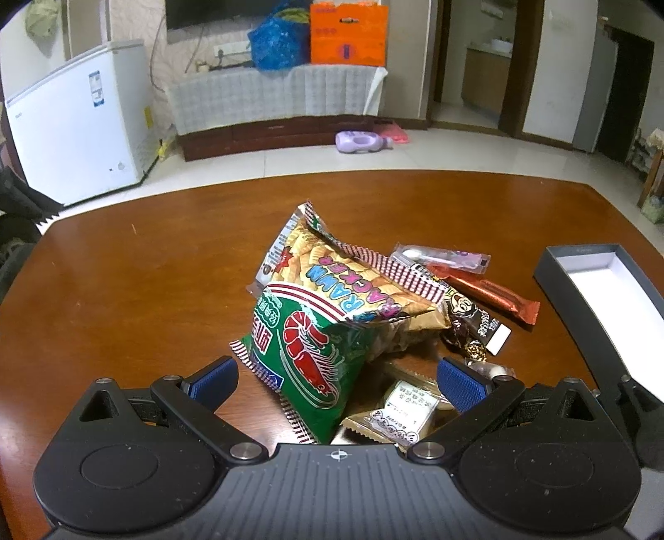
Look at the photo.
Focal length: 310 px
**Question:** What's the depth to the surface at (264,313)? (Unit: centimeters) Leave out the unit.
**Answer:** 18.0

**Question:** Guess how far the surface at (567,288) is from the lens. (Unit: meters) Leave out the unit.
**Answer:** 0.250

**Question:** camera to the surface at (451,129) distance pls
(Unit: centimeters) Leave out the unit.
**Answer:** 221.2

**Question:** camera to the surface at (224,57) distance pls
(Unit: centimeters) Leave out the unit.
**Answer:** 155.0

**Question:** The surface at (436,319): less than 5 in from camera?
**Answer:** no

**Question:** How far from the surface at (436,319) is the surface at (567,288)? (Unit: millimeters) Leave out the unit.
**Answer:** 163

